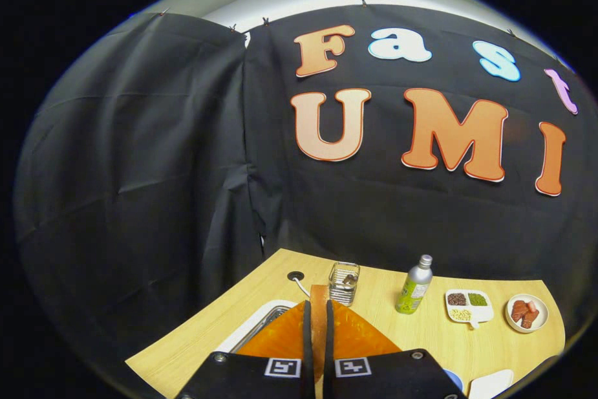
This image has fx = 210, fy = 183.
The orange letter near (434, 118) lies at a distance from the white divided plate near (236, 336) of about 78 cm.
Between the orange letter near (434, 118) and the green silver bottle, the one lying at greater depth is the orange letter.
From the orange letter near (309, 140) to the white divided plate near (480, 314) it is 90 cm.
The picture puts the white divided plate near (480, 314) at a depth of 39 cm.
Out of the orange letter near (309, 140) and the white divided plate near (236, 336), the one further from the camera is the orange letter.
